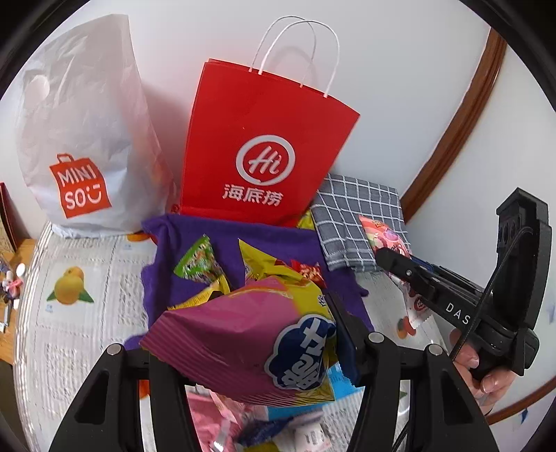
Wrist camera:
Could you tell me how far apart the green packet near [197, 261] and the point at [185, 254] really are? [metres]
About 0.037m
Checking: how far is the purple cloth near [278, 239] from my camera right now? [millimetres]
About 395mm
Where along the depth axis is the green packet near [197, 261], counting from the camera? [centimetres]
About 27.3cm
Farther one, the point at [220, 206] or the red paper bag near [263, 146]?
The point at [220, 206]
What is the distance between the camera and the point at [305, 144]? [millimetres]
About 278mm
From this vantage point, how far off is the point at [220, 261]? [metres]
About 0.332m
